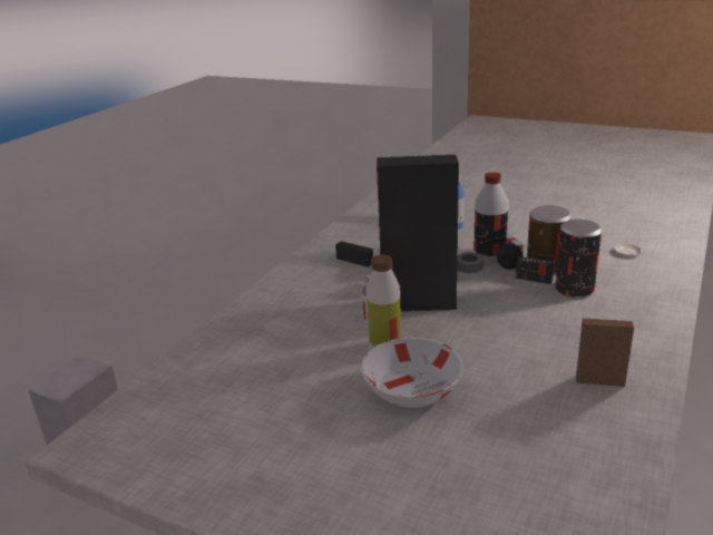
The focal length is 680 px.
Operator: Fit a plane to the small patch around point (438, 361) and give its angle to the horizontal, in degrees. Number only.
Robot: 51
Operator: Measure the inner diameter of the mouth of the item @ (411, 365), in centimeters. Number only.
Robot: 13
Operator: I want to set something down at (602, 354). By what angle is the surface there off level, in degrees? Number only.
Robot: 90
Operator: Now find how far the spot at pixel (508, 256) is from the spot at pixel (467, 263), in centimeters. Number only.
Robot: 8
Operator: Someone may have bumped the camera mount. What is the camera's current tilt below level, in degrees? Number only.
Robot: 27
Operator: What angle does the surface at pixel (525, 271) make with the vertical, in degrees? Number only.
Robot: 0
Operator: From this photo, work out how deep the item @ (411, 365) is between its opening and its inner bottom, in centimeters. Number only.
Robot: 3
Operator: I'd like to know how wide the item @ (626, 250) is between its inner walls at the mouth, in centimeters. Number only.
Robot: 5
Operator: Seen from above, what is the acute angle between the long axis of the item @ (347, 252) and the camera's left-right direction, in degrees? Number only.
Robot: 34
